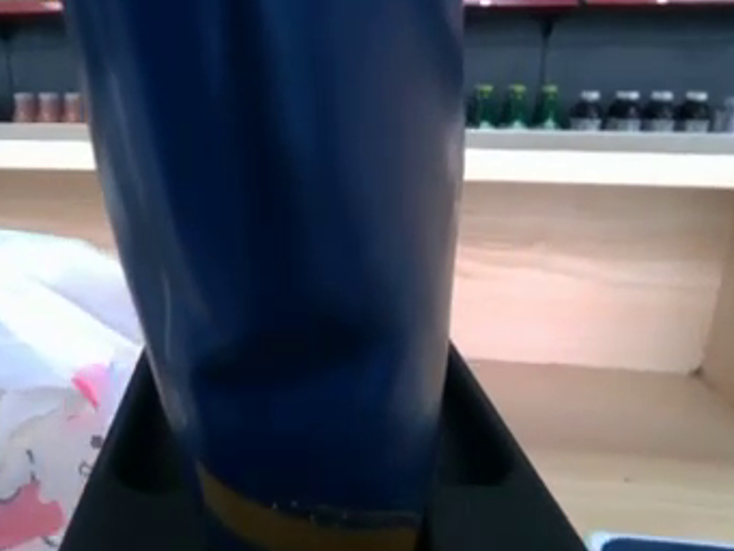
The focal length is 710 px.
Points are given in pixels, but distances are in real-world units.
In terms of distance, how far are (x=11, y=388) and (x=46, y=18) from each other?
1.517m

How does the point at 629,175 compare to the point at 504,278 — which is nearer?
the point at 629,175

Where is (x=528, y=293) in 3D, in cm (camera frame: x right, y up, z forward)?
(11.5, -1.4, 55.0)

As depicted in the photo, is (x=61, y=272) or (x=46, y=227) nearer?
(x=61, y=272)

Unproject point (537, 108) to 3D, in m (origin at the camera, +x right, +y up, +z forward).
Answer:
(0.372, 0.377, 1.701)

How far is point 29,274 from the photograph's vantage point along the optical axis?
0.307 meters

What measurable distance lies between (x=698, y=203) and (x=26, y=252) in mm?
432

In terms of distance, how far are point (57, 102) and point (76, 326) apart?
142.8 cm

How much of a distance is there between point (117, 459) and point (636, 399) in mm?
482

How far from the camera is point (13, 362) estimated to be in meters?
0.314

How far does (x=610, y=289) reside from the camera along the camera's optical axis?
54.4 centimetres

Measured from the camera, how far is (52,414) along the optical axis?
1.083 feet

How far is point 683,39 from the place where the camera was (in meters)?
1.701

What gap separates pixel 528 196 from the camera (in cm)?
52.4

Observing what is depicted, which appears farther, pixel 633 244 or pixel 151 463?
pixel 633 244

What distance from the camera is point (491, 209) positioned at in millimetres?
529

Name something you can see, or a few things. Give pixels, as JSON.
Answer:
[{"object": "tube", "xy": [272, 196]}]

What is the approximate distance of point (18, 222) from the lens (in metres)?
0.523
